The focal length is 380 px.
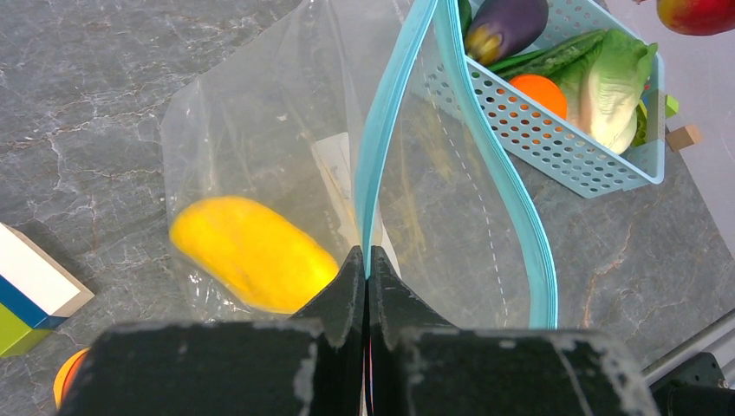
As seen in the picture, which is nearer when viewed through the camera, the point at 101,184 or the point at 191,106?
the point at 101,184

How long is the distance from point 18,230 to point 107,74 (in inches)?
5.28

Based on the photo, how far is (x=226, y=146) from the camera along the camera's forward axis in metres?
0.314

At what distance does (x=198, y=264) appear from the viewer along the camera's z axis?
280 millimetres

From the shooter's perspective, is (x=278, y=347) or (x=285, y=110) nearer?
(x=278, y=347)

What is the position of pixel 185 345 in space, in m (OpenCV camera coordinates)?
(-0.016, 0.012, 0.033)

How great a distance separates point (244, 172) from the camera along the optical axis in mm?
312

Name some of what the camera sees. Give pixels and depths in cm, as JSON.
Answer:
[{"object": "yellow mango", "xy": [251, 251], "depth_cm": 26.2}, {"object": "zip-top bag", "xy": [260, 146], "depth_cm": 32.0}]

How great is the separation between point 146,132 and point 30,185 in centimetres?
8.2

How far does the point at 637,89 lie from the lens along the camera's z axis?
410 mm

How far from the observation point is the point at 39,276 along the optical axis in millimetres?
221

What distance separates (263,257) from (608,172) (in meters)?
0.366

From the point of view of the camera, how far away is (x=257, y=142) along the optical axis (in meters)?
0.321

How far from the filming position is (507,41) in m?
0.397

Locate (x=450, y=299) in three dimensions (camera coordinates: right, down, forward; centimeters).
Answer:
(7.2, 8.5, 35.4)

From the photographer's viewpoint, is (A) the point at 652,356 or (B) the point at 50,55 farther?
(A) the point at 652,356

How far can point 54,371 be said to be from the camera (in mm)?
234

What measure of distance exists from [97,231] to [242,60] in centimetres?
18.6
